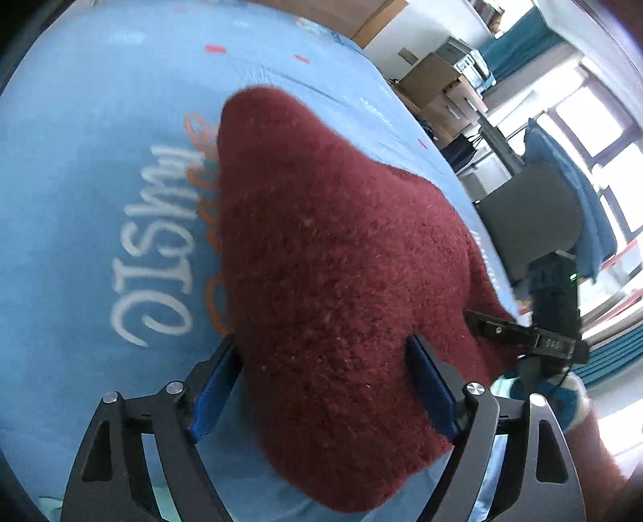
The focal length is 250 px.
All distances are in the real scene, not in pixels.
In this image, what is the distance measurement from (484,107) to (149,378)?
216.4 cm

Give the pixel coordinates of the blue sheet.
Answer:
(100, 181)

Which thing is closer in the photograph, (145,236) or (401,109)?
(145,236)

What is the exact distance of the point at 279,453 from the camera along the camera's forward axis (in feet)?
0.280

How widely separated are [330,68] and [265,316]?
0.671 metres

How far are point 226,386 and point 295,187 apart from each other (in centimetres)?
9.1

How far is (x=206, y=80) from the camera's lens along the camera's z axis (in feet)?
0.681

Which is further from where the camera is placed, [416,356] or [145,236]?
[145,236]

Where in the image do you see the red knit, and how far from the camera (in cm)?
(340, 260), 10.1 cm

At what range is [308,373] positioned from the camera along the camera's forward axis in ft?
0.284

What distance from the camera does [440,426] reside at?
68mm

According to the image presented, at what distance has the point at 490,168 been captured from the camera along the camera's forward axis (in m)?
1.487

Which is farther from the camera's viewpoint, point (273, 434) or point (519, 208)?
point (519, 208)

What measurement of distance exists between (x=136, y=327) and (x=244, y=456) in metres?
0.089

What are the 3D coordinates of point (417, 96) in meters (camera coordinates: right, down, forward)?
(0.664, -1.241, 1.339)

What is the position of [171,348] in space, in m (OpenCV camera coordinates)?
(-0.079, 0.040, 0.107)

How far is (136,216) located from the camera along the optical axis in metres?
0.120

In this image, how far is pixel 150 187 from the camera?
13.2cm

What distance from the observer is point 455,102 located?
1216 mm
